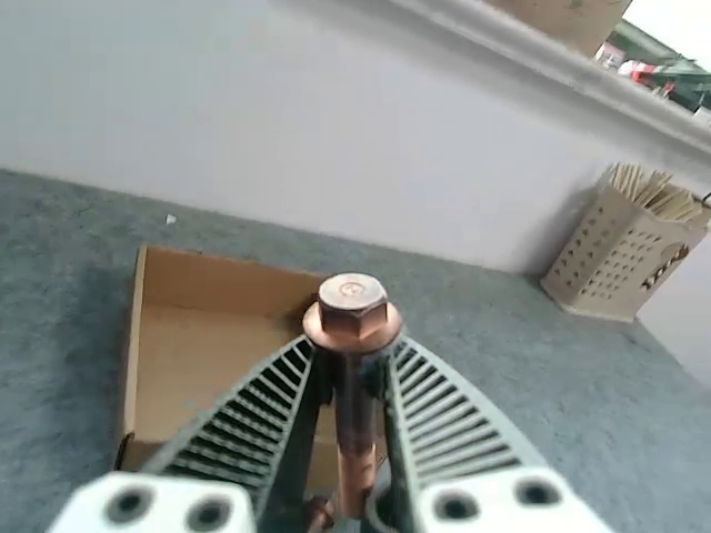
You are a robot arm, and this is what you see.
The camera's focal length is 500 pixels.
How far into the scene is the point at x=72, y=265, counting from the camera? Report lengths in centimetres. Answer: 37.4 cm
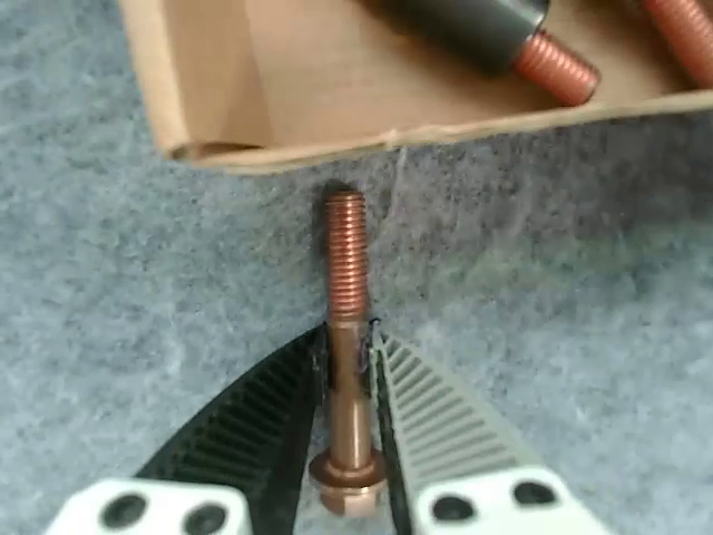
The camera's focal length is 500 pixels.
How far into the scene is the copper bolt seen at x=347, y=289, counting from the camera? Report lengths in centimetres. Answer: 11.1 cm
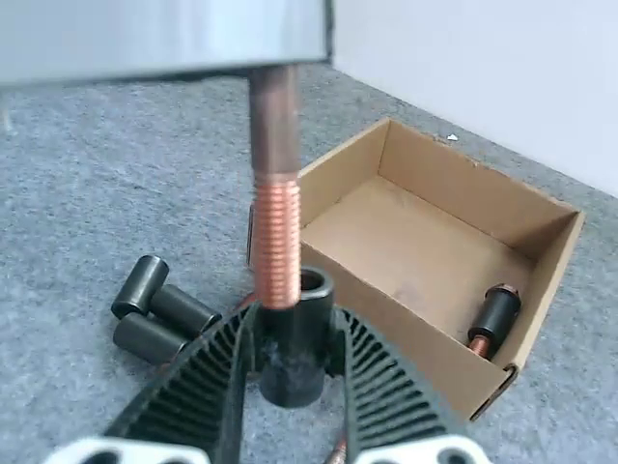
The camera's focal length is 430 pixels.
How far into the scene is the point at x=507, y=372, counting from the camera? Report lengths in centimetres. Answer: 18.5 cm
